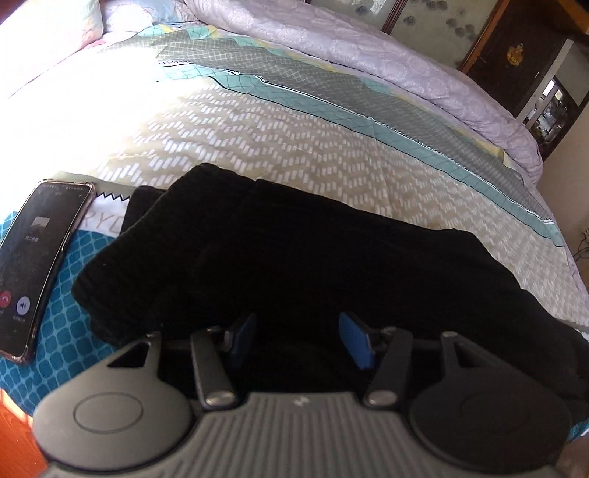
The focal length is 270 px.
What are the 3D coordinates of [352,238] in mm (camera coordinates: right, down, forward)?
(41, -12, 217)

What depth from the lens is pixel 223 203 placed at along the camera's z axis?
7.09 inches

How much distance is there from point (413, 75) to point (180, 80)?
2.739 ft

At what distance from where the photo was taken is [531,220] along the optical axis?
547mm

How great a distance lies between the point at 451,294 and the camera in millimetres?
228

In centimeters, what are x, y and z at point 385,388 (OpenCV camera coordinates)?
(2.1, 3.4, 6.2)

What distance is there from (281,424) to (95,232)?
20.6 cm

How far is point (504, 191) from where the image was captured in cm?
56.3

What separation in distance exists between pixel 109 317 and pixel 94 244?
0.09 metres

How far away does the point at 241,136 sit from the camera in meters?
0.31

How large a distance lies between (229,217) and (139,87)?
344 millimetres

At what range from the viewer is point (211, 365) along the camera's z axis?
0.07m

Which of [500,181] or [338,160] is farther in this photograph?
[500,181]

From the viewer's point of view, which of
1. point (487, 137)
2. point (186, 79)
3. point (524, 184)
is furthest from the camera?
point (487, 137)

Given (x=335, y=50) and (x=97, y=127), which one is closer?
(x=97, y=127)

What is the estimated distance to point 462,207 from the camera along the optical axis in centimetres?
40.3

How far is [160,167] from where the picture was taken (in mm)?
235

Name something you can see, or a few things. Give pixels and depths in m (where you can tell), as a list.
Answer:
- bed (258, 121): 0.338 m
- phone (33, 265)
- pale purple quilt (405, 63): 0.783 m
- black pants (295, 257)
